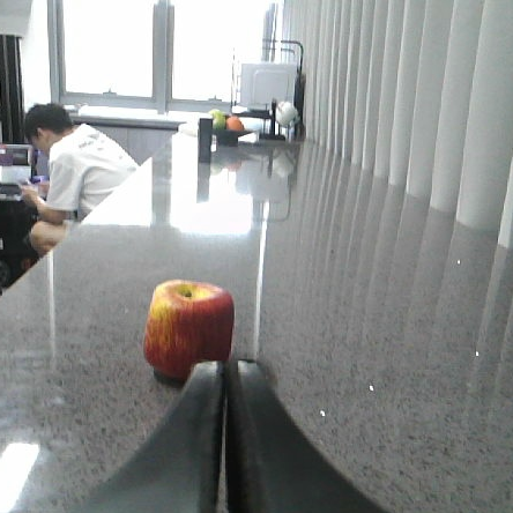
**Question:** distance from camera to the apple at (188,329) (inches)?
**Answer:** 15.5 inches

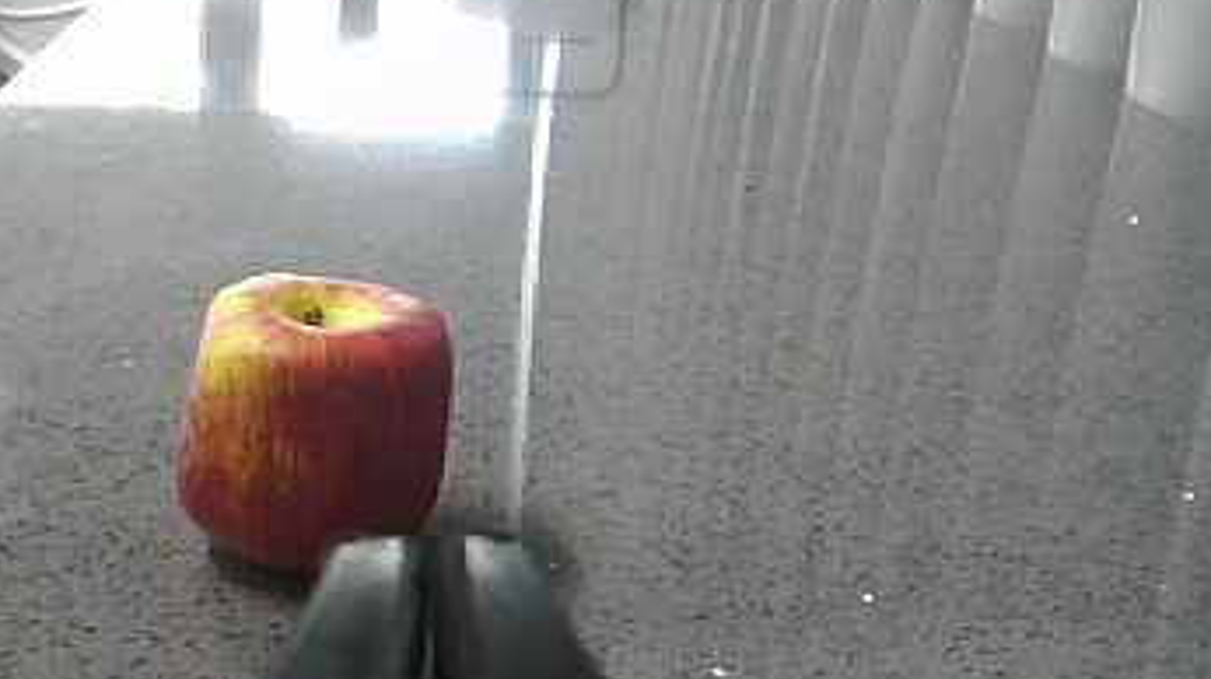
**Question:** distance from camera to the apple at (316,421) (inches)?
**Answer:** 15.6 inches

